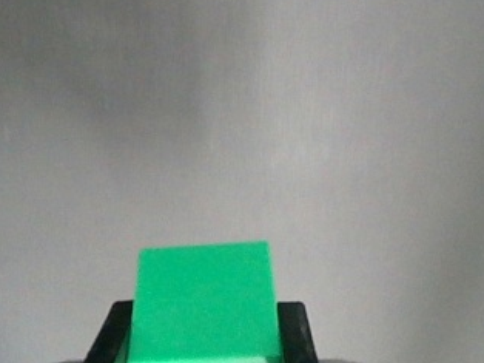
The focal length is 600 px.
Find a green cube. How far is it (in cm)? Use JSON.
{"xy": [204, 360], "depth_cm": 12.9}
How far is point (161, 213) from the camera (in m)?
0.298
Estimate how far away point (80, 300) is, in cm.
34.6
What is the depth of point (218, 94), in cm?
24.8
